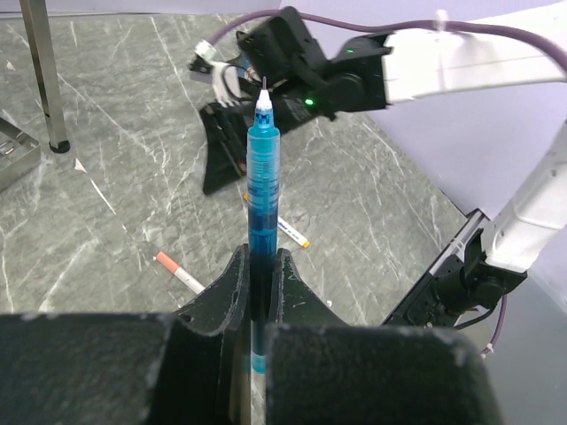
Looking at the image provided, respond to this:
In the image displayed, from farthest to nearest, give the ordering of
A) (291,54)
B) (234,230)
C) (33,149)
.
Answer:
(234,230) > (33,149) > (291,54)

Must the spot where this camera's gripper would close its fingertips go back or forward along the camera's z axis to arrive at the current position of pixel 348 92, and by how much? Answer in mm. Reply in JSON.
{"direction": "forward", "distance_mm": 200}

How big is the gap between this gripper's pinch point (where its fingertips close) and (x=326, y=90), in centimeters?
25.9

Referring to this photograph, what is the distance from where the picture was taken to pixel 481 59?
0.308 meters

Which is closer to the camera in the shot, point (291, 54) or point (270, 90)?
point (291, 54)

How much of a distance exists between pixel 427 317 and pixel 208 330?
54.8 centimetres

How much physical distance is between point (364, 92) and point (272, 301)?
31.0 centimetres

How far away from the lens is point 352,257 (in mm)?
553

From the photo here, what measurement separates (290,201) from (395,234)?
209 mm

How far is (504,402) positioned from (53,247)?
2.152 feet

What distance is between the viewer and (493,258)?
1.486 feet

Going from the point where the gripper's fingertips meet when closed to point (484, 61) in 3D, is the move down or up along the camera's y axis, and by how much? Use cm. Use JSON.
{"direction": "up", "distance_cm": 15.5}

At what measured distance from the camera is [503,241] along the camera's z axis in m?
0.435

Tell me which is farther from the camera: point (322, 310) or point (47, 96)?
point (47, 96)

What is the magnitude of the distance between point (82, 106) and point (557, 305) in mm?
945

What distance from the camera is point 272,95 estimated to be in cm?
39.9

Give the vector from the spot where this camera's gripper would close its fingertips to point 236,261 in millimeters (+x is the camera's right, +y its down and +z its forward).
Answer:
(-10, -1, -28)

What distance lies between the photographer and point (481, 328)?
22.53 inches

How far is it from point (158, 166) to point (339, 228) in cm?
29.9

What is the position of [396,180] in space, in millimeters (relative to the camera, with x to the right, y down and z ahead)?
(234, -71, 711)

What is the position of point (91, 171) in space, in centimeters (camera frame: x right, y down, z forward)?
(-25.1, -5.7, 45.4)

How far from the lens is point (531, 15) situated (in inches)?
11.32

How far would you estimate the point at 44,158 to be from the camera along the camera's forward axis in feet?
1.435

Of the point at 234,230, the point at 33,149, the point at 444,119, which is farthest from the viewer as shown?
the point at 444,119

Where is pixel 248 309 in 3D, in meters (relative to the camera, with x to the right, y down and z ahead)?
(-0.008, 0.022, 0.082)

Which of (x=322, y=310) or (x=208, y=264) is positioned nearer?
(x=322, y=310)

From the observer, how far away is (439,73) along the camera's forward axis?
1.069ft
